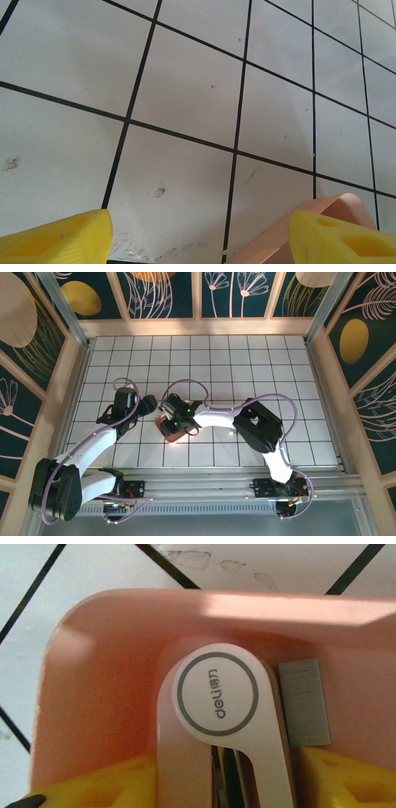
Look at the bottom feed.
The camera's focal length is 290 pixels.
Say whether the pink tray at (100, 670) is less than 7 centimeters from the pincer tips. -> yes
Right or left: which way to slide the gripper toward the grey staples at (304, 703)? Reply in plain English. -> The grey staples at (304, 703)? right.
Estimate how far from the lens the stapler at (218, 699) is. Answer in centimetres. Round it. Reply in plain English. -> 7 centimeters, roughly.
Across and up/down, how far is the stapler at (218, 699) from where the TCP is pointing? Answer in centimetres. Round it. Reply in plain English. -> Shift it 0 centimeters to the left and 3 centimeters up.
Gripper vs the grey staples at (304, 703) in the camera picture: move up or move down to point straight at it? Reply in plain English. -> It has to go up to point at the grey staples at (304, 703).
